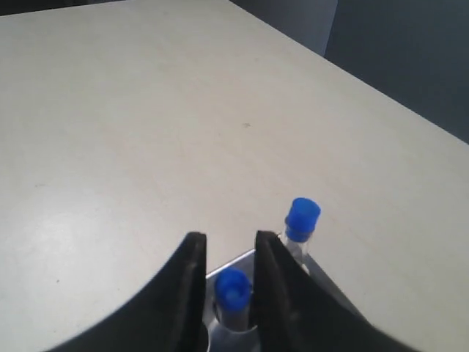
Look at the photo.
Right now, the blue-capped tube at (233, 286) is 1 cm from the gripper tips.
